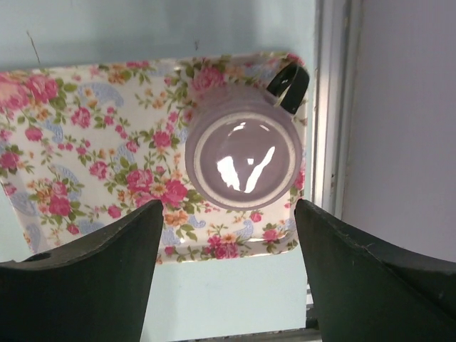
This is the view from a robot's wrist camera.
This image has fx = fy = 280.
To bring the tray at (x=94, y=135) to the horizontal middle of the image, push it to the right.
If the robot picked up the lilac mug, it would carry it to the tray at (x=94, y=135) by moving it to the left in the frame.
